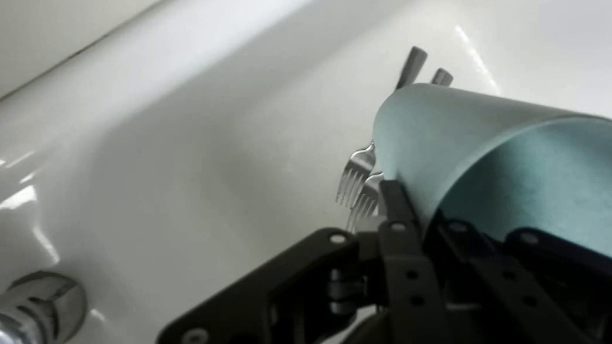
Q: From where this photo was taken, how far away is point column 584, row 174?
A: 6.6 in
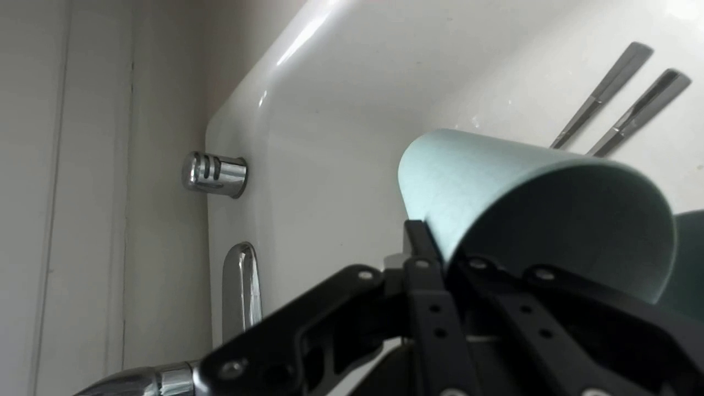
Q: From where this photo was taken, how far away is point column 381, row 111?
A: 19.2 in
